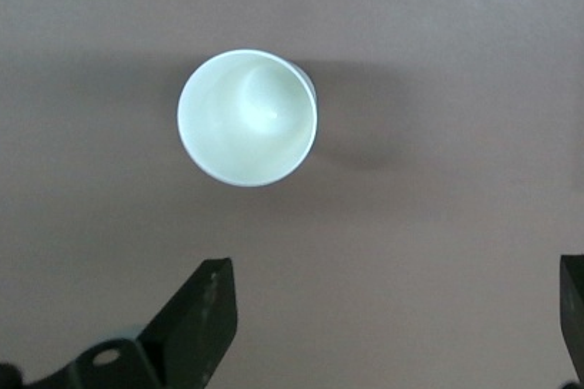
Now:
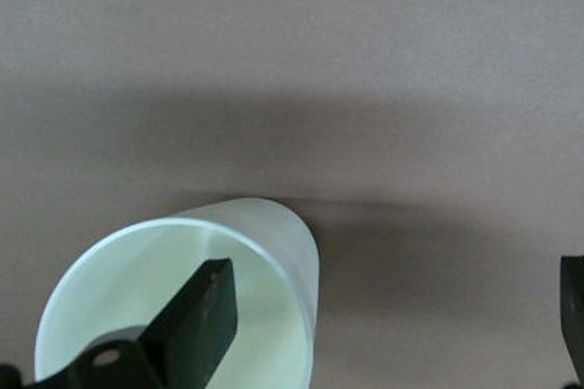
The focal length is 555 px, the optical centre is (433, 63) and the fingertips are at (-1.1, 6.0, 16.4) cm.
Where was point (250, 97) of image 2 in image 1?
out of view
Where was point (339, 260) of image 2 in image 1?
[326, 96]
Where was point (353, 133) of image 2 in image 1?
[333, 20]
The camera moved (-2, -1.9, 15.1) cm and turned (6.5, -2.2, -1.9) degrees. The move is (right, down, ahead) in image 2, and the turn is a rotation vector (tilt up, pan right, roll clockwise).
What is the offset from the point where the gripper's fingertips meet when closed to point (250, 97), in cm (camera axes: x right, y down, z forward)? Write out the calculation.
Match in image 1: out of view, so can't triangulate
Depth ≈ 23.5 cm
Right of the camera = (x − centre x) × depth / focal length = (250 − 433) × 23.5 / 555 = -7.7 cm
Down from the camera = (y − centre y) × depth / focal length = (97 − 63) × 23.5 / 555 = 1.4 cm
Offset = (right, down, depth) − fingertips = (-7.7, 1.4, 23.5) − (-1.1, 6.0, 16.4) = (-6.6, -4.6, 7.1) cm
Between the fingers? no
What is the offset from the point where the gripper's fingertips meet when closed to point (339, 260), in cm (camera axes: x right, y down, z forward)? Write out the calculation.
Match in image 1: (326, 96)
Lens distortion: small
With the camera's turn undone = (326, 96) rotated by (-6.5, 2.2, 1.9) degrees = (345, 156)
Disparity in y = 156 − 260 = -104 px
Pixels from centre = 156 − 63 = 93 px
Depth = (focal length × move down − pixels from centre × move ahead) / disparity = (555 × (-1.9) − 93 × 15.1) / (-104) = (-1054.5 − 1404.3) / (-104) = -2458.8 / (-104) = 23.6 cm
Right of the camera = (x − centre x) × depth / focal length = (339 − 433) × 23.6 / 555 = -4.0 cm
Down from the camera = (y − centre y) × depth / focal length = (260 − 63) × 23.6 / 555 = 8.4 cm
Offset = (right, down, depth) − fingertips = (-4.0, 8.4, 23.6) − (-1.1, 6.0, 16.4) = (-2.9, 2.4, 7.2) cm
Between the fingers? no
